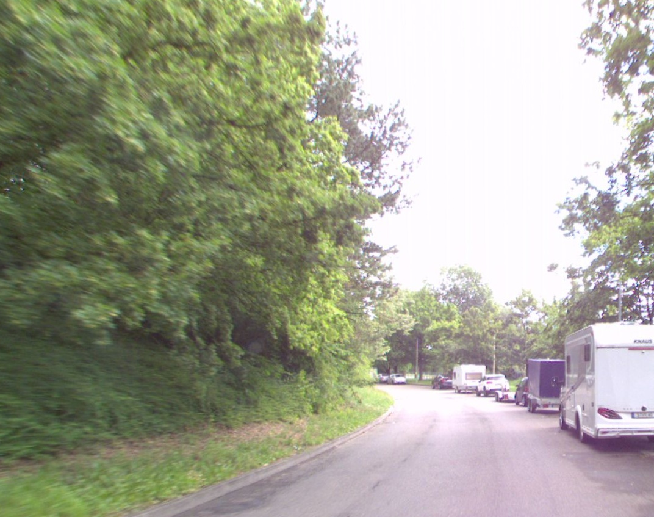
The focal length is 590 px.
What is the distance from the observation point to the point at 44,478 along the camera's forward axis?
731 centimetres

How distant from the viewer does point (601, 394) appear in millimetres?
11362

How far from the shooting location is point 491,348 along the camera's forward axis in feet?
190

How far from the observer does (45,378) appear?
950cm

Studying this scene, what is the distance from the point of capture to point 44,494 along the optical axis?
6946 mm

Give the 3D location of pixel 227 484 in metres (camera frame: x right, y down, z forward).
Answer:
(-1.39, 3.24, 9.01)

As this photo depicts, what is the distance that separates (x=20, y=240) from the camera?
9318 mm

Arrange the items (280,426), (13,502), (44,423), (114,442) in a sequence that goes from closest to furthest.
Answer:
(13,502) < (44,423) < (114,442) < (280,426)

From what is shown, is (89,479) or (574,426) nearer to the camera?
(89,479)

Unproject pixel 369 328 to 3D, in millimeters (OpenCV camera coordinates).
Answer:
(1981, 3013, 27254)

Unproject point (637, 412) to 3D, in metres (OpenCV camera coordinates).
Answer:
(6.49, 3.05, 11.10)

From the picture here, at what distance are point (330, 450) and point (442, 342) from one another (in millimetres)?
52647

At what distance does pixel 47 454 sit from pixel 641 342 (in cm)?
1037

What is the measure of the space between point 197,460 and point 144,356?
4591 millimetres

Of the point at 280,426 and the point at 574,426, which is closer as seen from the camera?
the point at 574,426

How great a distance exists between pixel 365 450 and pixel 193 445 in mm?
4007

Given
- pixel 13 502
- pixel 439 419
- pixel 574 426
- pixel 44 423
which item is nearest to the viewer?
pixel 13 502

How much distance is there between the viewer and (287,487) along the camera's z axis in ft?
30.1

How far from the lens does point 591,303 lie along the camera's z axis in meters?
22.5

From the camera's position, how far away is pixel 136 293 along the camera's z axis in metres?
7.93

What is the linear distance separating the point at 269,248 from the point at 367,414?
13029 mm

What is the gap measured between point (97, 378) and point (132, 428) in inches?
35.8
